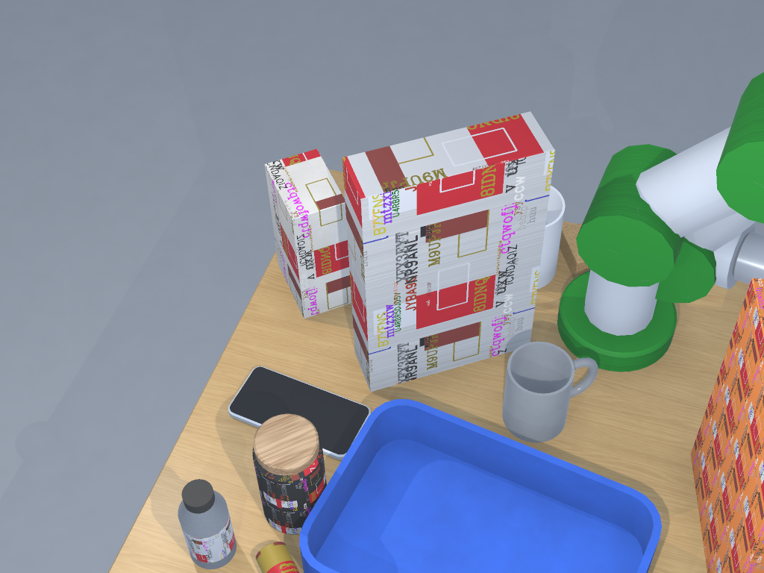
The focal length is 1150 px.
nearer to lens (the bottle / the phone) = bottle
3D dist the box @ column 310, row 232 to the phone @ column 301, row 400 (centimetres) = 18.8
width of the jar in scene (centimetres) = 6.6
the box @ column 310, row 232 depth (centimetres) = 126.2
